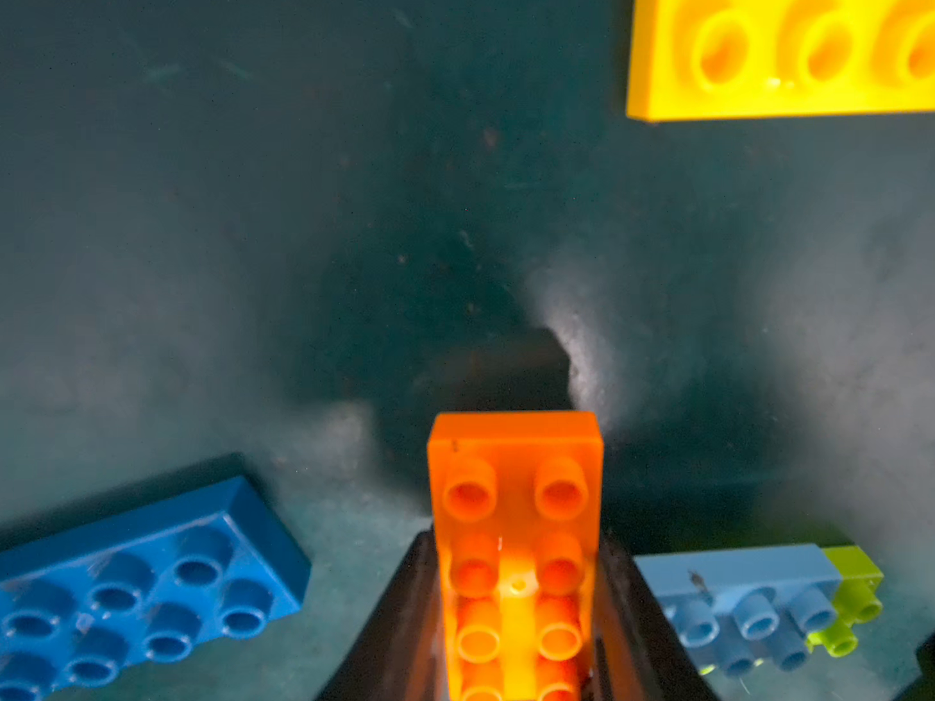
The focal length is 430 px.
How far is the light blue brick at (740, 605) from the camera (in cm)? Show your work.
Real size: about 3.3 cm
Edge pixels: (737, 549), (745, 672)
Apparent size = sqrt((745 - 737)^2 + (672 - 549)^2) = 123 px
Distance = focal length * real size / apparent size = 430 * 3.3 / 123 = 11.5 cm
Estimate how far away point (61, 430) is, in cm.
8.1
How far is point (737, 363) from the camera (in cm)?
9.8
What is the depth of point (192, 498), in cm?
8.8
